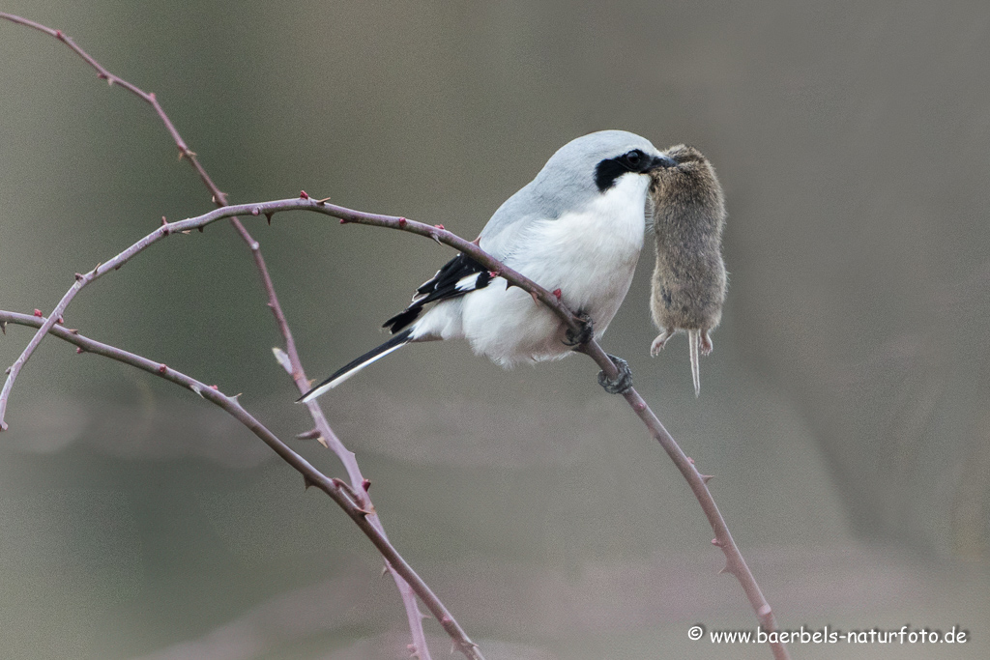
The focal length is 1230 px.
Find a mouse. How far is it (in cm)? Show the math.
Location: (688, 253)
Opposite edges: (684, 145), (696, 396)
Span in pixels = √((696 - 684)² + (396 - 145)²) = 251 px
Physical span ≈ 11.6 cm
Distance from the camera = focal length · physical span / span in pixels = 1230 · 11.6 / 251 = 56.8 cm
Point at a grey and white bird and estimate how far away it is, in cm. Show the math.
Location: (545, 249)
Opposite edges: (302, 401), (667, 157)
Span in pixels = √((667 - 302)² + (401 - 157)²) = 439 px
Physical span ≈ 23.2 cm
Distance from the camera = focal length · physical span / span in pixels = 1230 · 23.2 / 439 = 65.0 cm
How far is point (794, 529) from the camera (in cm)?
77.3
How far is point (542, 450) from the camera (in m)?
0.847
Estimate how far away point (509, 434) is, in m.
0.842
